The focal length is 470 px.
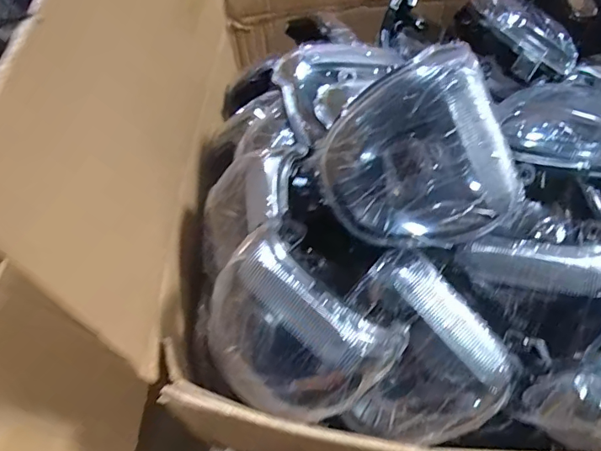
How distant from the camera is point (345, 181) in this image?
347 mm

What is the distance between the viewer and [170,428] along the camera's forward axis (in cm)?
81.2

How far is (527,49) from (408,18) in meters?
0.142

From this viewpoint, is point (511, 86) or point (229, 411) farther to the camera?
point (511, 86)

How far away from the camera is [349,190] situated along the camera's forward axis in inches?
13.73

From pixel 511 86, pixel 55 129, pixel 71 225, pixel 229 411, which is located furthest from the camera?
pixel 511 86

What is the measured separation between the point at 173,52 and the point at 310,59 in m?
0.117

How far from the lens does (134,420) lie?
20.55 inches

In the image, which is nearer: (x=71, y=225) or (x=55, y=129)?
(x=55, y=129)

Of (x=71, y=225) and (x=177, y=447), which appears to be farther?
(x=177, y=447)

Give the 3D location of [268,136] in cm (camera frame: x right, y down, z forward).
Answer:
(-3.1, -8.5, 45.3)

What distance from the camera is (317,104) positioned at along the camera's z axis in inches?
14.80

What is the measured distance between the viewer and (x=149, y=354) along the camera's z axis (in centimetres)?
35.8

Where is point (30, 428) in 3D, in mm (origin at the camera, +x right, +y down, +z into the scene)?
(-243, 183, 427)

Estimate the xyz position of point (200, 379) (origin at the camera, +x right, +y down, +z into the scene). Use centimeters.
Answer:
(-8.9, 13.8, 42.4)

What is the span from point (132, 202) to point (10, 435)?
0.242 m

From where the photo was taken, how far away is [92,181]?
0.982 feet

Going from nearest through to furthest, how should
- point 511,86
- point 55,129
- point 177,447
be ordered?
1. point 55,129
2. point 511,86
3. point 177,447

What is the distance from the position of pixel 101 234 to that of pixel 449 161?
24.3cm

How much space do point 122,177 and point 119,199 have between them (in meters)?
0.017

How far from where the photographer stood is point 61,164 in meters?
0.265

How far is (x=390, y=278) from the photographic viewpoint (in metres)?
0.342

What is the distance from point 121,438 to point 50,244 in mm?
308
